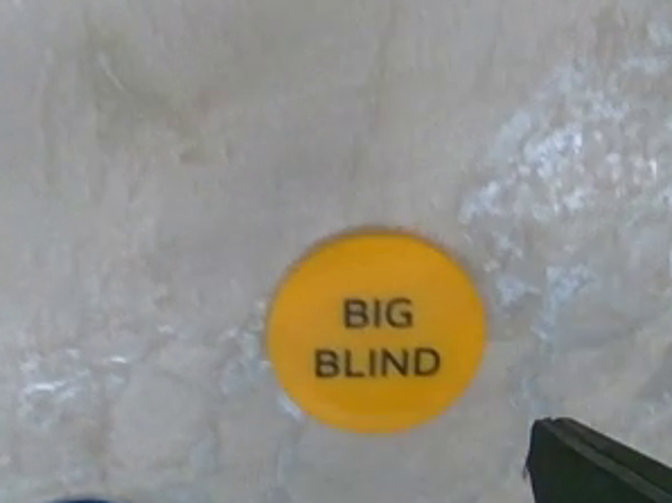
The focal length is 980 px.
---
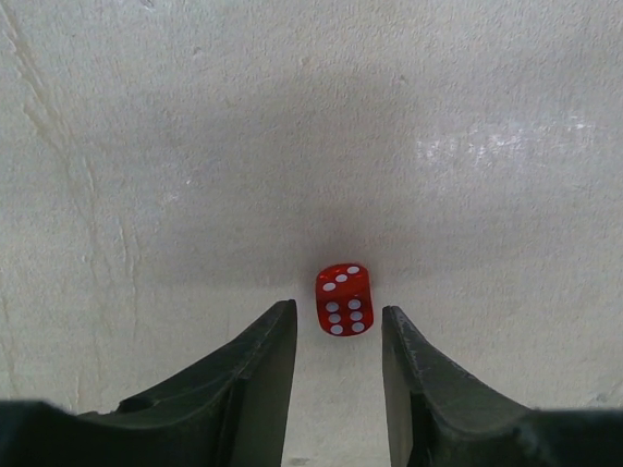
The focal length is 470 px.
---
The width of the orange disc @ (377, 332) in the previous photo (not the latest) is 0.049 metres.
